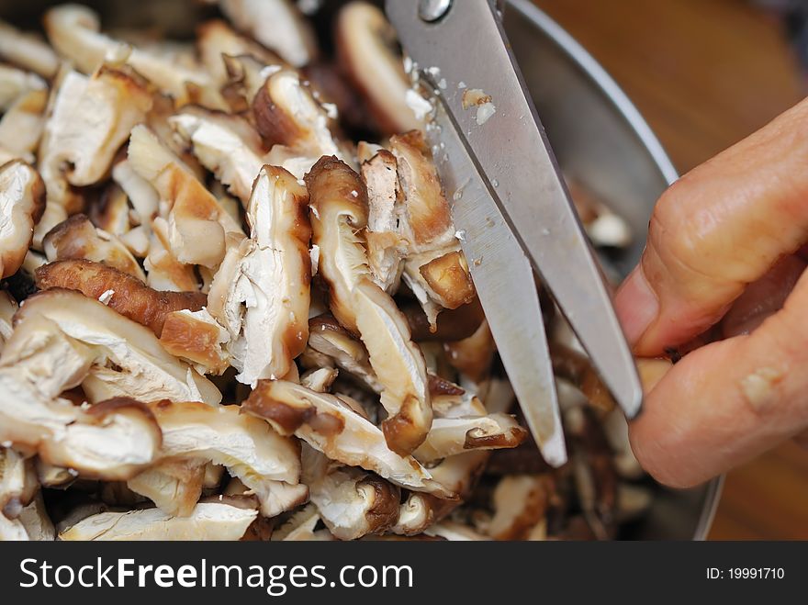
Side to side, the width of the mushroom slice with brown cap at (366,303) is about 0.010 metres.
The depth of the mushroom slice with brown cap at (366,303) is 0.210 metres.
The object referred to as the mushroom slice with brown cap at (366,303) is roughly 0.053 metres long.
